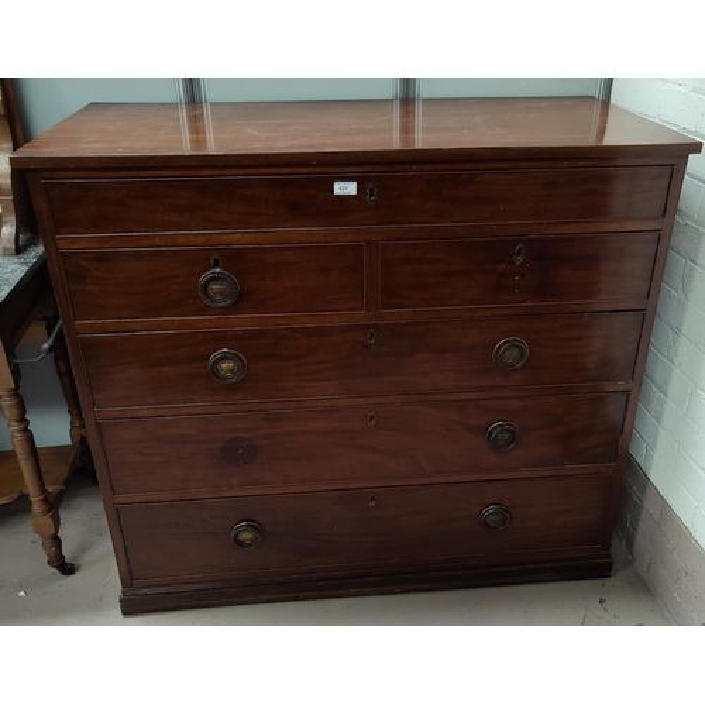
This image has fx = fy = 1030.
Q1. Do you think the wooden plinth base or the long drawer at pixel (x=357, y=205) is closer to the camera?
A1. The long drawer.

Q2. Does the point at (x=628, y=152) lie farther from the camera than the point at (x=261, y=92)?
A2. No.

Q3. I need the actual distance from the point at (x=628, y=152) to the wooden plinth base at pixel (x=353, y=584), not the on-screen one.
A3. Roughly 3.4 ft.

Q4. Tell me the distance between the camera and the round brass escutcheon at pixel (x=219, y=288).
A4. Roughly 6.0 ft.

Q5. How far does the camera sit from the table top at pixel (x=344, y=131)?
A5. Roughly 6.2 ft.

